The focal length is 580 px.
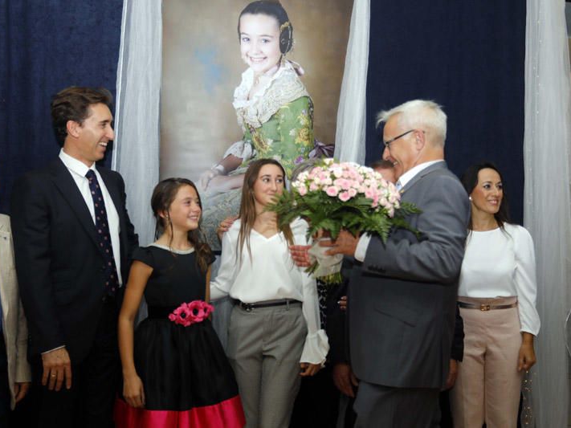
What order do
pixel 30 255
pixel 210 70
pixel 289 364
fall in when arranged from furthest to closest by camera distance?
pixel 210 70
pixel 289 364
pixel 30 255

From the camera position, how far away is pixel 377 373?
218 centimetres

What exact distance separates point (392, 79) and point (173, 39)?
155cm

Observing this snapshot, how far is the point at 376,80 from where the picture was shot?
4137 mm

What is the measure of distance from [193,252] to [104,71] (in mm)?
1433

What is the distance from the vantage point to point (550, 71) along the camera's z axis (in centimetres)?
408

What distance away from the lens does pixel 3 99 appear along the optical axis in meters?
3.46

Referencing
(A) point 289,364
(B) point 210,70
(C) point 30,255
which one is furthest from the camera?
(B) point 210,70

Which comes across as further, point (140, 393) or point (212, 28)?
point (212, 28)

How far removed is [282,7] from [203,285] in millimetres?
2069

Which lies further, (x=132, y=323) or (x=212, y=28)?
(x=212, y=28)

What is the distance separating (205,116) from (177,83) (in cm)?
27

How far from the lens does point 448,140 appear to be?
14.0ft

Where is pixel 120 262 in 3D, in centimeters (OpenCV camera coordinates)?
(-81, 24, 284)

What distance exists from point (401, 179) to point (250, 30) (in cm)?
199

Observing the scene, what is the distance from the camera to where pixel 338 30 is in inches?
158

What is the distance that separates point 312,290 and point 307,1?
2.07 metres

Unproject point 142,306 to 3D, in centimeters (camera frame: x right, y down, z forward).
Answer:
(-86, 56, 349)

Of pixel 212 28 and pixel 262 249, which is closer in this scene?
pixel 262 249

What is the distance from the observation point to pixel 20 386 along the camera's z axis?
2.66 meters

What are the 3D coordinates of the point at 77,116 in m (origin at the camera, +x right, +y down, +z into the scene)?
(-1.00, -0.47, 2.79)

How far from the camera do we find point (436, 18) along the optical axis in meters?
4.25

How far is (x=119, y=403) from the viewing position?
2.74 m
